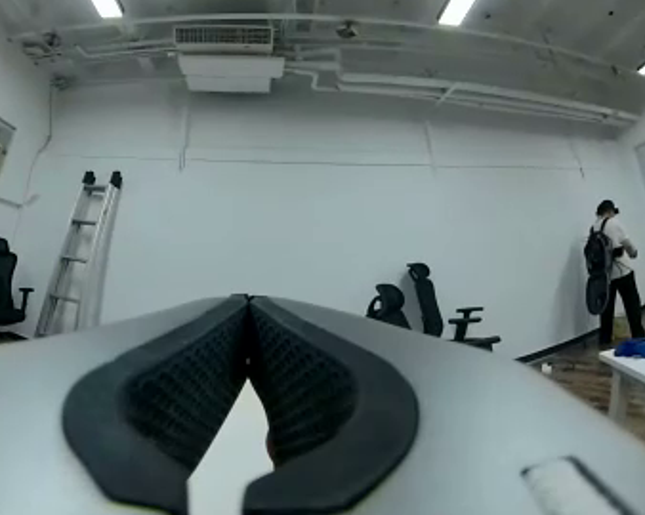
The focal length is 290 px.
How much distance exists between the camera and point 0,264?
6.986 m

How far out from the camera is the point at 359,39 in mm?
9036

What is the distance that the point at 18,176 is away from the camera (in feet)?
25.893

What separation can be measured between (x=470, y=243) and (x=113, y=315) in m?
13.702

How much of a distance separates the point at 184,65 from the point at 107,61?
15.633ft

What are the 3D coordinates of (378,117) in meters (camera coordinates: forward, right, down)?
(11.499, 2.598, -5.660)

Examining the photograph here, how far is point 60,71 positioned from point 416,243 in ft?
56.731

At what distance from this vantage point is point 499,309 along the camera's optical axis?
11752 millimetres

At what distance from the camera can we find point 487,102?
10872mm

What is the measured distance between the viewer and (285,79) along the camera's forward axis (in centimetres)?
1044.1

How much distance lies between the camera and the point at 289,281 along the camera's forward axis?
10.415 meters

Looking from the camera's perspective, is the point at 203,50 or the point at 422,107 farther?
the point at 422,107

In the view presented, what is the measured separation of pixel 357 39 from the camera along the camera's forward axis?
9031 millimetres

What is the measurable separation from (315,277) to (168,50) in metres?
10.169

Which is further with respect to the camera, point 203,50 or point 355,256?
point 355,256

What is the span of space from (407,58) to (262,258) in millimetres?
9988

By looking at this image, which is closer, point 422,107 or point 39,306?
point 39,306

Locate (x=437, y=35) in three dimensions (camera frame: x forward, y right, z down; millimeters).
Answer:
(9599, 5234, -8326)

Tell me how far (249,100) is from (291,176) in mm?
3862

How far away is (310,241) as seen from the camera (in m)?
10.639

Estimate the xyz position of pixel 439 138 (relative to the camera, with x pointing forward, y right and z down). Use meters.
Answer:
(11.891, 5.221, -4.737)
